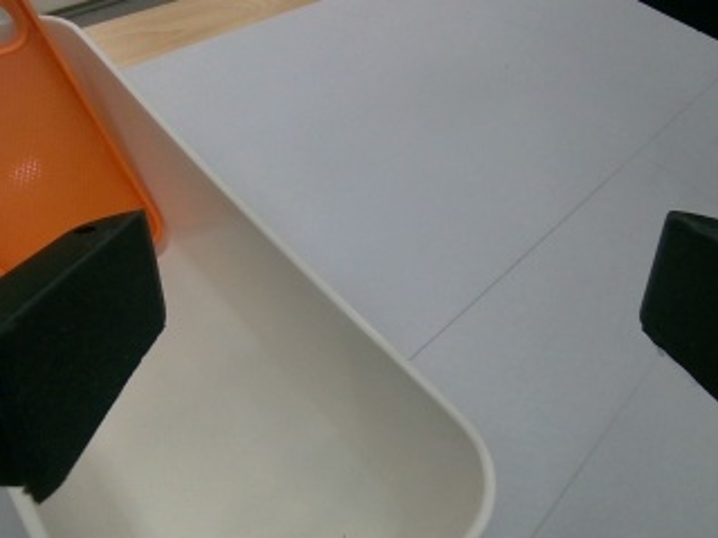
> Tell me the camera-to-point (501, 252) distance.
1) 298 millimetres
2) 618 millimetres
1)
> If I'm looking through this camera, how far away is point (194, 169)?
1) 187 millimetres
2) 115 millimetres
1)
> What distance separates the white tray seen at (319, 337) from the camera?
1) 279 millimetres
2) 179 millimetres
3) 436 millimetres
2)
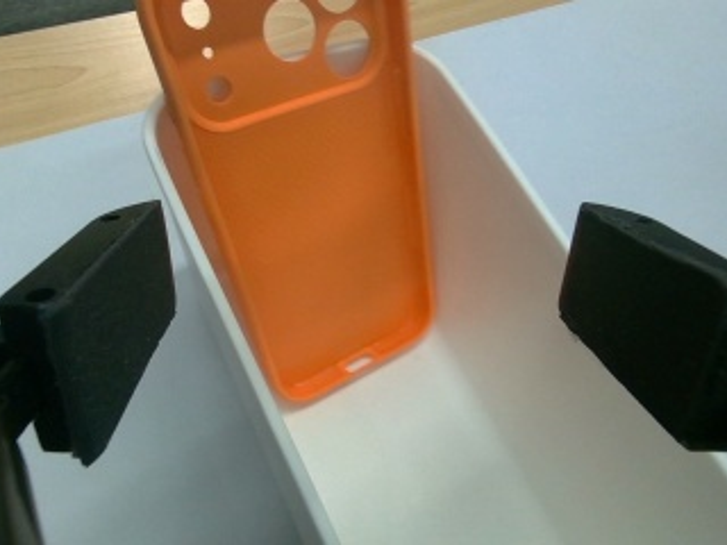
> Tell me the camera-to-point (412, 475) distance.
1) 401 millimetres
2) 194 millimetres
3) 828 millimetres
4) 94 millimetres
2)
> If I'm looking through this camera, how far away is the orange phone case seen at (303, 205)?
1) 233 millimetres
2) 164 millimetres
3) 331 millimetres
2)
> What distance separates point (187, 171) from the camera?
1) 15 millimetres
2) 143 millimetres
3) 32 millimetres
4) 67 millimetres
2)
